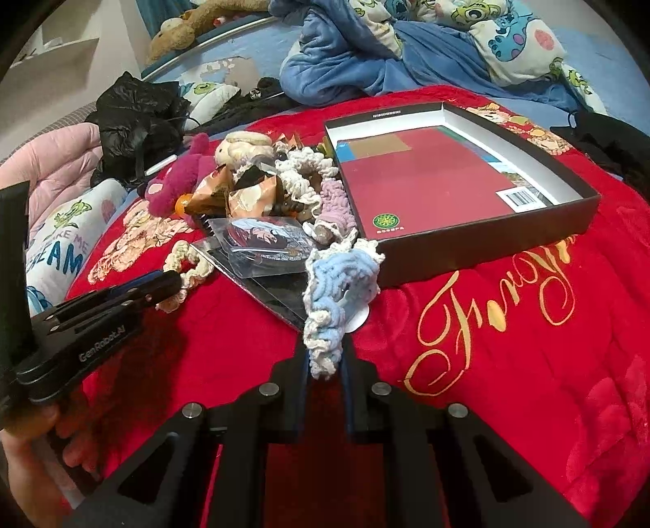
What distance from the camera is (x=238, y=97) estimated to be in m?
0.98

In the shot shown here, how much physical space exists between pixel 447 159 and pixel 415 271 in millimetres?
177

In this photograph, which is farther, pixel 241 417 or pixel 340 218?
pixel 340 218

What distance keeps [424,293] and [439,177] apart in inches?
5.36

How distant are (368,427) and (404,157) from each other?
0.28 meters

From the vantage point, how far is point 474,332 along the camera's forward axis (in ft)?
0.39

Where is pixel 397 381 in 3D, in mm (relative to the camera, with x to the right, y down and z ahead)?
(37, 60, 115)

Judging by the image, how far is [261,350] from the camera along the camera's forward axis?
142 millimetres

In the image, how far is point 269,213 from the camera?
0.18 metres

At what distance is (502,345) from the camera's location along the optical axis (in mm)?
106

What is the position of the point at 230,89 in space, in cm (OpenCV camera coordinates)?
(-45.2, -85.2, 93.9)

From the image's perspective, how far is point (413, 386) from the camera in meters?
0.11

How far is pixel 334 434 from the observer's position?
0.10m

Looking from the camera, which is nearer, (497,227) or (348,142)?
(497,227)

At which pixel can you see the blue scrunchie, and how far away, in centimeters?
(339, 293), 11.7 centimeters

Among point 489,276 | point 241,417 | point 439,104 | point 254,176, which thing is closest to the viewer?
point 241,417

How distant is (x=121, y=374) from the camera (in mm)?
144

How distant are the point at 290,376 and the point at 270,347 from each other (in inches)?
2.39
